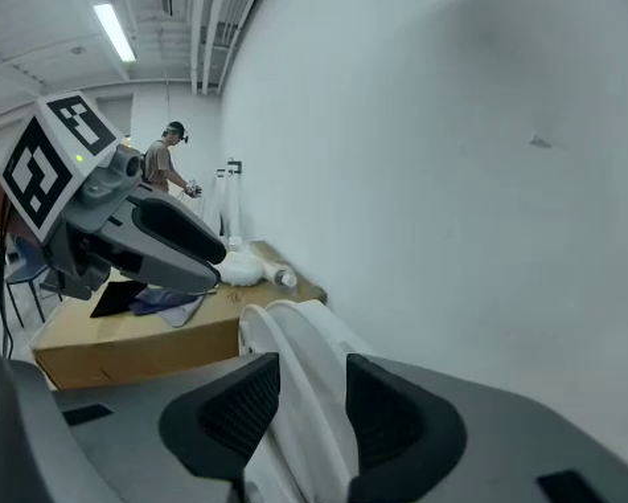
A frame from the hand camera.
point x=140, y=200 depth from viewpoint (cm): 15.1
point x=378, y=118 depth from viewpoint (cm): 34.8
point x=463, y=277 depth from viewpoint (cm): 24.7
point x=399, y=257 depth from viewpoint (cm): 34.4
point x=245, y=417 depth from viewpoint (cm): 6.6
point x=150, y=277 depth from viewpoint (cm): 12.3
